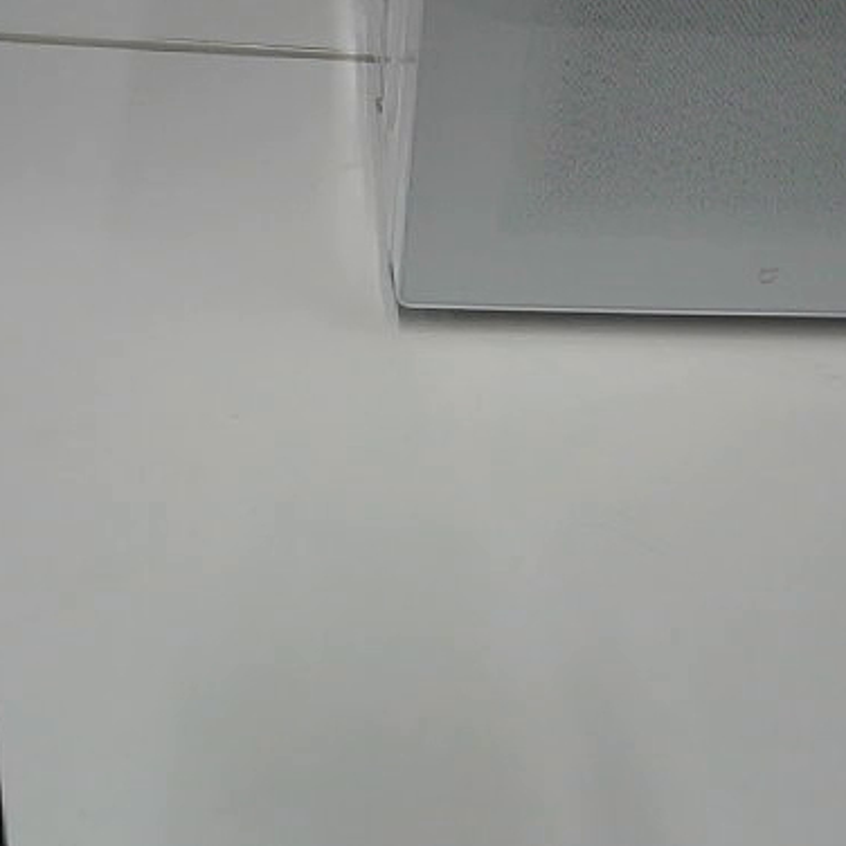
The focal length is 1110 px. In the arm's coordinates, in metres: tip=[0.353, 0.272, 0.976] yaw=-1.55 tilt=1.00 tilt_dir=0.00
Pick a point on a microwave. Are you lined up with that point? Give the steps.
Microwave: pixel (761, 156)
Going straight down, the gripper lands: below the picture
Error right in the picture: about 0.142 m
Error up in the picture: about 0.346 m
Picture right, in the arm's axes = (cos(yaw), sin(yaw)) = (cos(-1.55), sin(-1.55)) = (0.021, -1.000)
Picture up, in the arm's axes = (-sin(yaw), cos(yaw)) = (1.000, 0.021)
Move = error right * picture right + error up * picture up = 0.142 * (0.021, -1.000) + 0.346 * (1.000, 0.021) = (0.349, -0.135) m
Goal = tip + move = (0.353, 0.272) + (0.349, -0.135) = (0.702, 0.137) m
Length of the move = sqrt(0.349^2 + (-0.135)^2) = 0.374 m
Lined up (within 0.02 m)? 0.374 >= 0.02, so no
